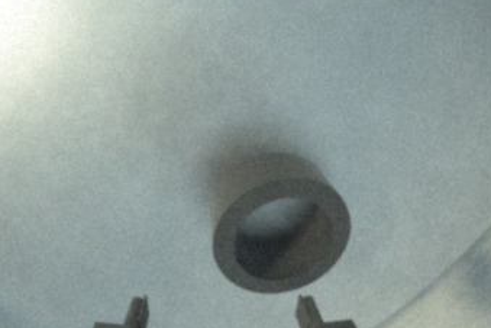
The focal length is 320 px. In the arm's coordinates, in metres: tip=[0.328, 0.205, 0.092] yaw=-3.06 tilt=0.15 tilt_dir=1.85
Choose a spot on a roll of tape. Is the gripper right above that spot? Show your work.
Roll of tape: at (288, 254)
Where the gripper would land: (216, 233)
Offset right in the image ≈ 0.066 m
Offset up in the image ≈ -0.045 m
Image right, in the arm's axes = (cos(yaw), sin(yaw)) = (cos(-3.06), sin(-3.06)) = (-0.997, -0.082)
Image up, in the arm's axes = (-sin(yaw), cos(yaw)) = (0.082, -0.997)
Move = offset right × image right + offset up × image up = 0.066 × (-0.997, -0.082) + (-0.045) × (0.082, -0.997) = (-0.069, 0.039) m
Goal = tip + move = (0.328, 0.205) + (-0.069, 0.039) = (0.259, 0.244) m
Distance to move = √((-0.069)² + 0.039²) = 0.079 m
Lined up (within 0.02 m)? 0.079 ≥ 0.02, so no
